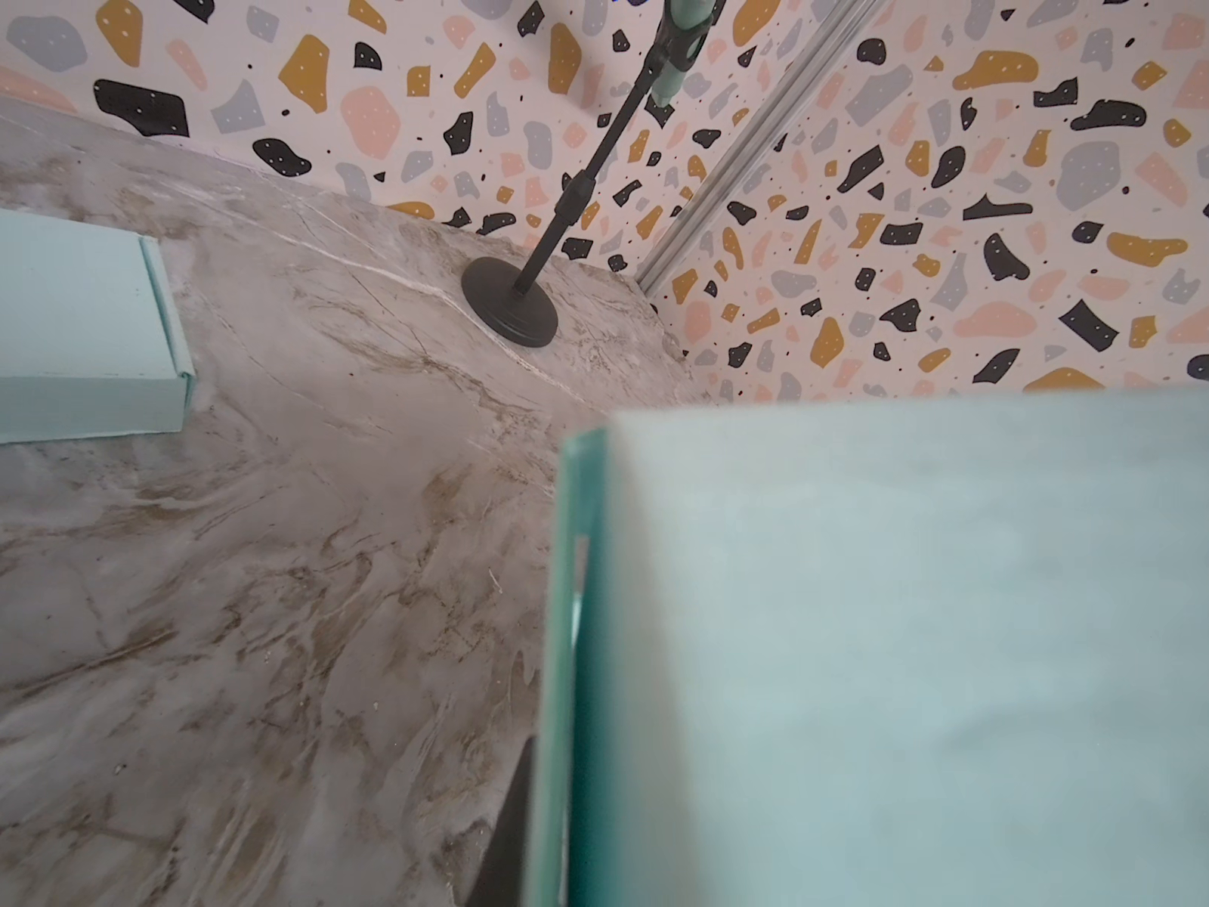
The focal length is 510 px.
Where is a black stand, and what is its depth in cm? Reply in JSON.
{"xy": [505, 297], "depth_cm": 53.9}
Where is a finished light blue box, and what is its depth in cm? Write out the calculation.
Location: (17, 326)
Endpoints: (24, 213), (24, 441)
Size in the image = 441 - 213 = 228 px
True size ≈ 11.2 cm
Distance from the camera = focal length · true size / size in the image = 510 · 11.2 / 228 = 25.1 cm
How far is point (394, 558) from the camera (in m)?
0.33
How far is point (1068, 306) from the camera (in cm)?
56.3
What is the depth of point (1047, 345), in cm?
57.6
